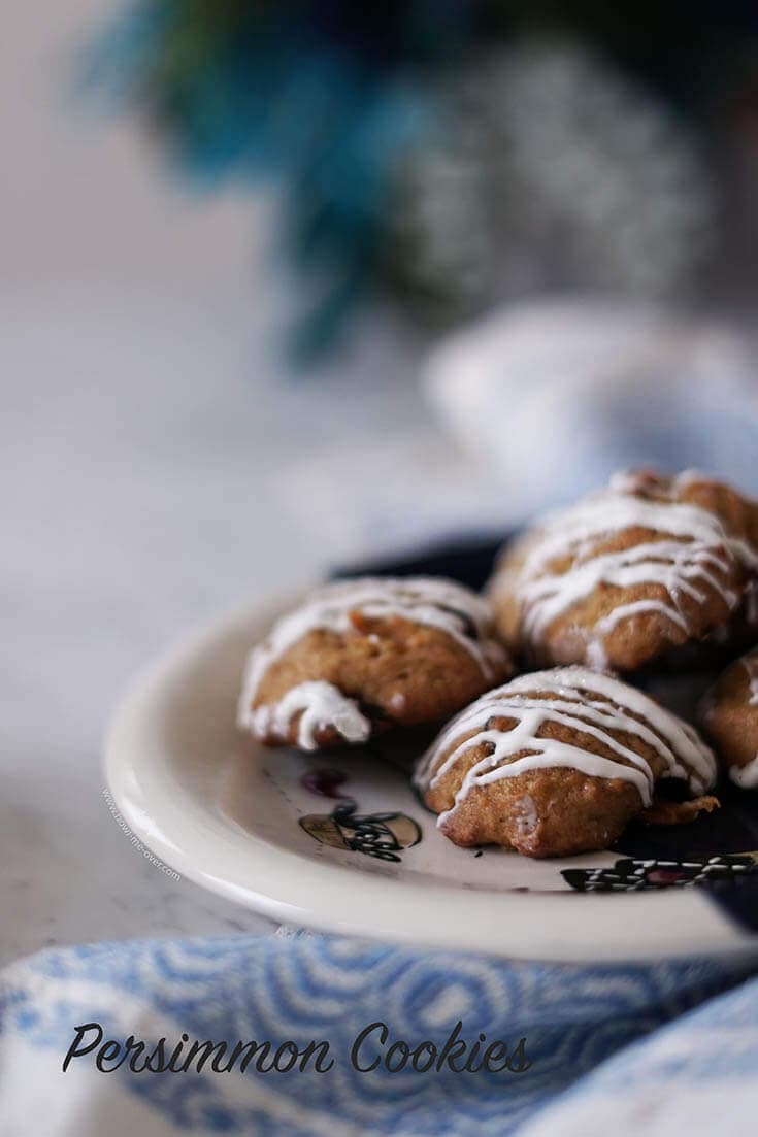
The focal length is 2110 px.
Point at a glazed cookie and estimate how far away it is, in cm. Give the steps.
Position in the image: (560, 764)
Endpoints: (415, 780), (707, 750)
Size in pixels = √((707 − 415)² + (780 − 750)²) = 294 px
Actual size ≈ 5.7 cm
Depth = focal length × actual size / size in pixels = 2110 × 5.7 / 294 = 40.9 cm
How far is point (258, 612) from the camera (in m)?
0.512
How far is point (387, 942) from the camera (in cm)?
36.8
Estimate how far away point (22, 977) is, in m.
0.376
